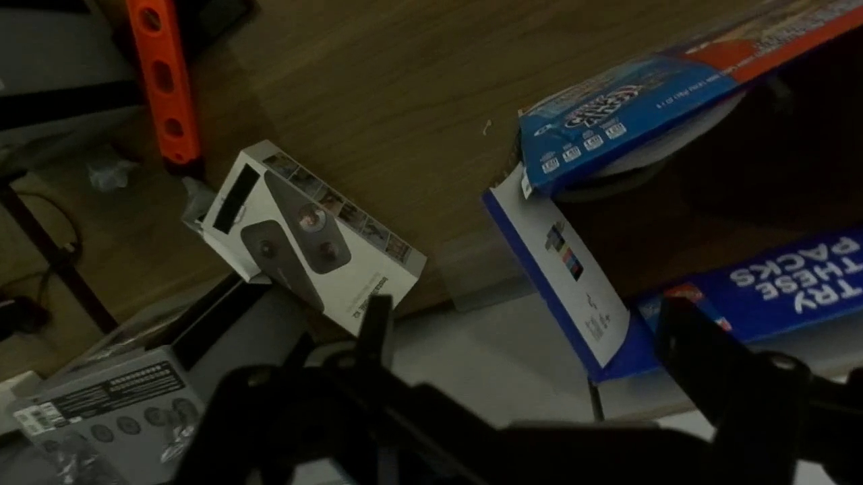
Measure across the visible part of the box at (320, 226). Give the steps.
Actual span ~ 12.3 cm
Edges: (279, 283), (343, 196)
Apparent span = sqrt((343 - 279)**2 + (283 - 196)**2) = 108 px
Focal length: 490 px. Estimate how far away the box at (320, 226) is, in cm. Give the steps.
Depth = focal length * actual span / apparent span = 490 * 12.3 / 108 = 55.8 cm
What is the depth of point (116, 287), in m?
0.687
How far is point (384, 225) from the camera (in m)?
0.585
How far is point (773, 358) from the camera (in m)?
0.118
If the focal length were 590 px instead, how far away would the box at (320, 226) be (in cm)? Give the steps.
Depth = focal length * actual span / apparent span = 590 * 12.3 / 108 = 67.2 cm
